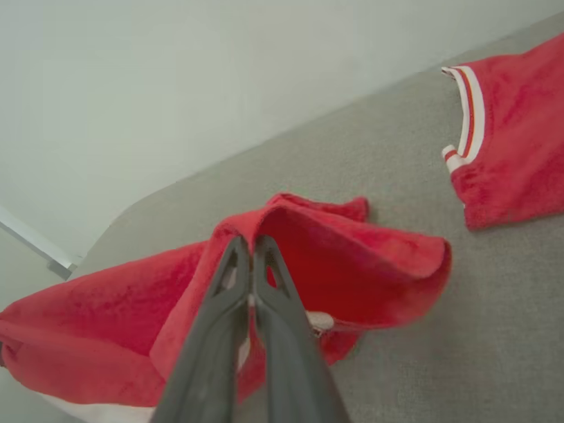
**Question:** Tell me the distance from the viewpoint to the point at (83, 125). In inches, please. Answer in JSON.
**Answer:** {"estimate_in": 29.6}

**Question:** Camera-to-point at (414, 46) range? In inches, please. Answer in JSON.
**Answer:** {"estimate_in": 20.1}

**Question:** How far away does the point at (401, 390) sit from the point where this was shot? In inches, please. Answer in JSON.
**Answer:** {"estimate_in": 7.7}

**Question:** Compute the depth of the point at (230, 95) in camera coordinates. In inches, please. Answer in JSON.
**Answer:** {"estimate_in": 25.3}

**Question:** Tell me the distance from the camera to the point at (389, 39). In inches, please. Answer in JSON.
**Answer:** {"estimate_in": 20.3}

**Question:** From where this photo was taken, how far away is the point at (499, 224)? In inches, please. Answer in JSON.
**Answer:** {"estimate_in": 8.9}

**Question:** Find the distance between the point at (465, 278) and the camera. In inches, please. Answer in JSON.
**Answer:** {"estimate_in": 8.5}

